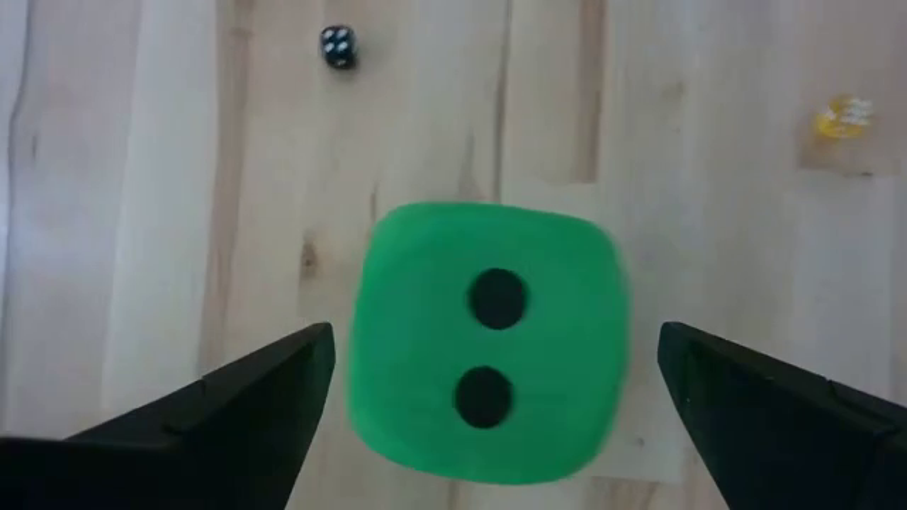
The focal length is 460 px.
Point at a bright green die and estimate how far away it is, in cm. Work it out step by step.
Location: (489, 340)
Edges: (353, 322), (625, 364)
Apparent span = √((625 - 353)² + (364 - 322)²) = 275 px
Physical span ≈ 7.6 cm
Distance from the camera = focal length · physical span / apparent span = 460 · 7.6 / 275 = 12.7 cm
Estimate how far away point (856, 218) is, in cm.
20.0
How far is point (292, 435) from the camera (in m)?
0.086
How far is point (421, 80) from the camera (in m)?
0.210
